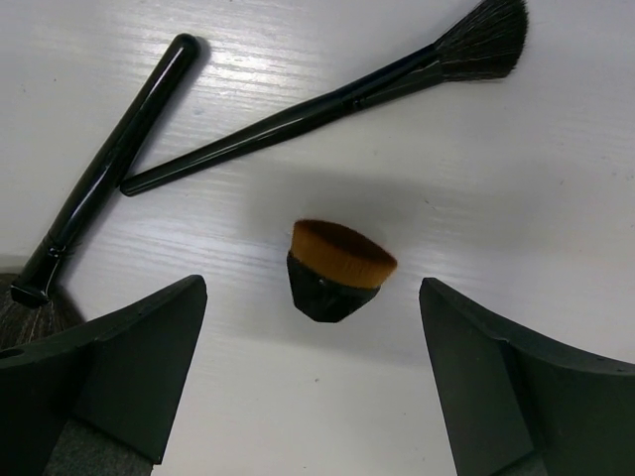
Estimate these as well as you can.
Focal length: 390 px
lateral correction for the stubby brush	right
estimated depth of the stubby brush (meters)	0.158
